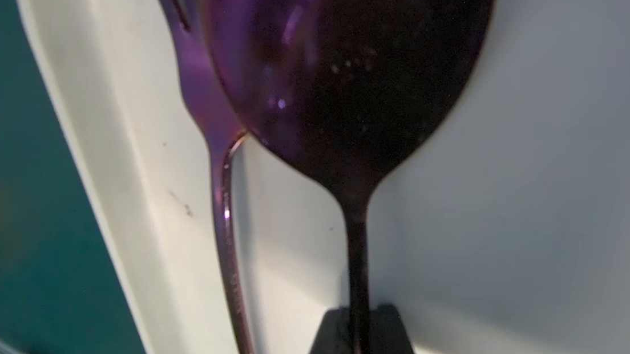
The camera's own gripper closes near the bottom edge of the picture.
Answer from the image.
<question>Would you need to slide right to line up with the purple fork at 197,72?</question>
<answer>Nope.</answer>
